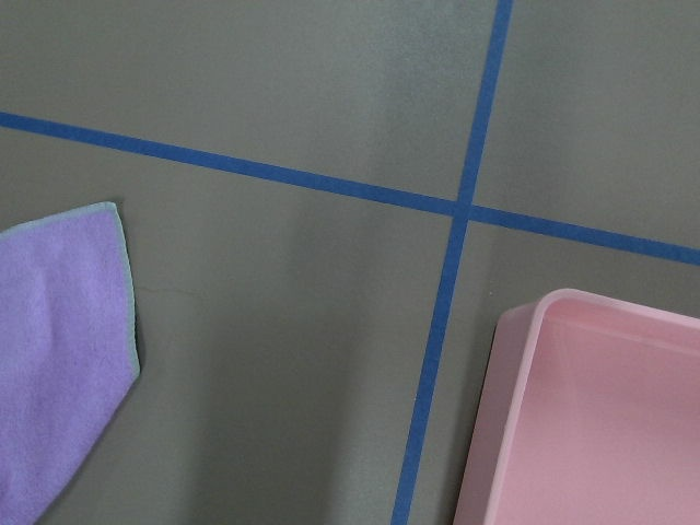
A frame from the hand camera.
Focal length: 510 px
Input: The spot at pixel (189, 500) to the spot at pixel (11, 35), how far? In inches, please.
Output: 13.6
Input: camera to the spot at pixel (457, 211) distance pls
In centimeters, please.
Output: 33.0
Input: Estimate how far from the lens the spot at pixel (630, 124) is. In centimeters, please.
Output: 32.9
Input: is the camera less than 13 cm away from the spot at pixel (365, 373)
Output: no
